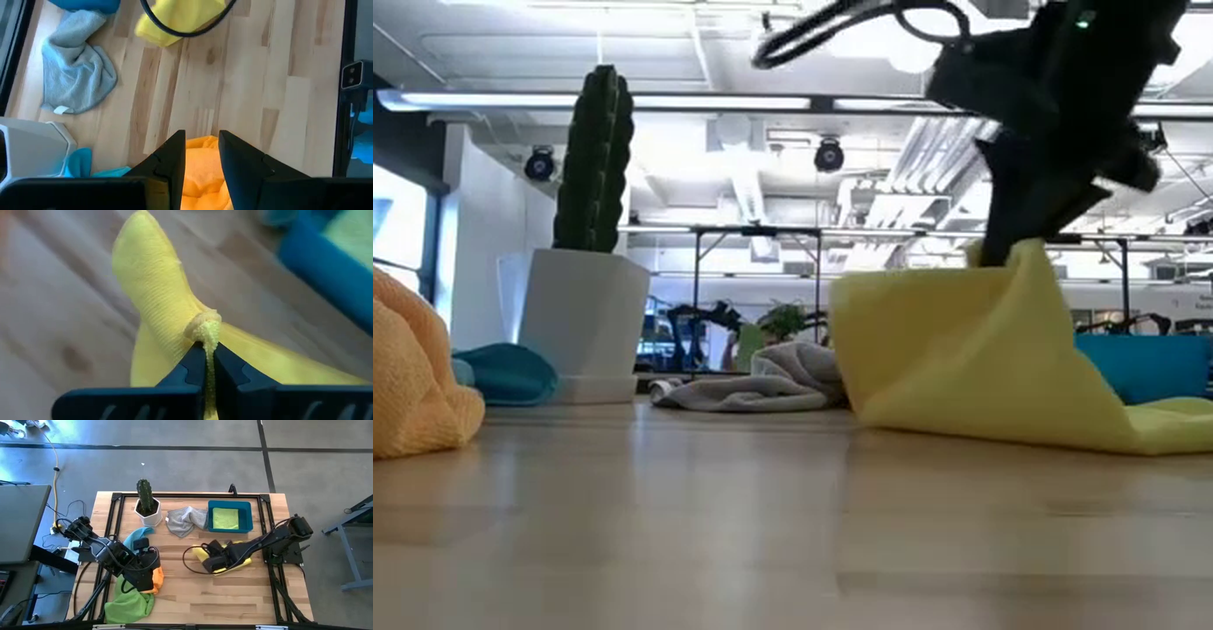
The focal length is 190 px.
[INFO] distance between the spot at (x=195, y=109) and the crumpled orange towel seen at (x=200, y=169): 4.8 inches
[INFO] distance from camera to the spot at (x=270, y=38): 15.2 inches
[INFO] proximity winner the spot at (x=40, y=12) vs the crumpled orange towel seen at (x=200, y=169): The crumpled orange towel seen at (x=200, y=169)
